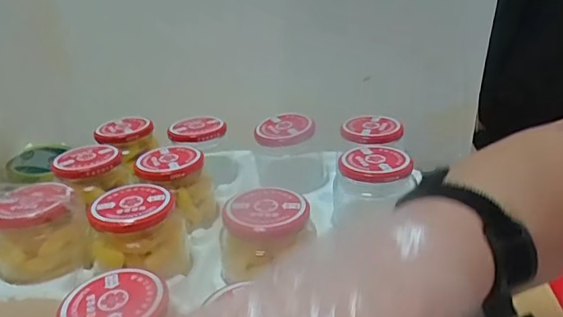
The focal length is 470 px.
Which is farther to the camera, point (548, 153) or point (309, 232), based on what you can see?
point (309, 232)

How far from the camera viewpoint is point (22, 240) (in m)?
0.409

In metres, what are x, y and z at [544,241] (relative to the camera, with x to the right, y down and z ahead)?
(0.163, 0.051, 0.294)

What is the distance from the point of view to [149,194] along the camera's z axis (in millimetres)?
423

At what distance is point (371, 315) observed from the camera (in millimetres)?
183

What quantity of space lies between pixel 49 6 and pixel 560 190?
67.3cm

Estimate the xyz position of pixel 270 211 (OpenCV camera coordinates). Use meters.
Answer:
(-0.009, 0.043, 0.383)

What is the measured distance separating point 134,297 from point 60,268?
0.139 m

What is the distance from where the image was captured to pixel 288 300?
0.622ft

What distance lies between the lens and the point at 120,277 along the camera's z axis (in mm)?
339

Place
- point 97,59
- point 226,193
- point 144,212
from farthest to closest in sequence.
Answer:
1. point 97,59
2. point 226,193
3. point 144,212

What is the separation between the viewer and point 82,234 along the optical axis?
0.417 meters

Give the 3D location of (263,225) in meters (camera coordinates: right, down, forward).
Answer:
(-0.014, 0.052, 0.371)

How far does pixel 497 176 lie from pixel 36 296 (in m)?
0.371

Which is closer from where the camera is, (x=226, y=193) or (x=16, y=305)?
(x=16, y=305)

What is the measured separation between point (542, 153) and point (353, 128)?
0.256 m

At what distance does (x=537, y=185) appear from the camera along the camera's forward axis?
304mm

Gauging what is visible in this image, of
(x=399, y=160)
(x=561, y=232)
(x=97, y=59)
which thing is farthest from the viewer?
(x=97, y=59)

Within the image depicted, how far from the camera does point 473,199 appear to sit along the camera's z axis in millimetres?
253

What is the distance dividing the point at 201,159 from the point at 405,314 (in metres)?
0.340

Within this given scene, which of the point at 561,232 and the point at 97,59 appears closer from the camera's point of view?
the point at 561,232

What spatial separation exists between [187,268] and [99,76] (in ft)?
1.469

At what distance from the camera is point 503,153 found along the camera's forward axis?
0.319 meters
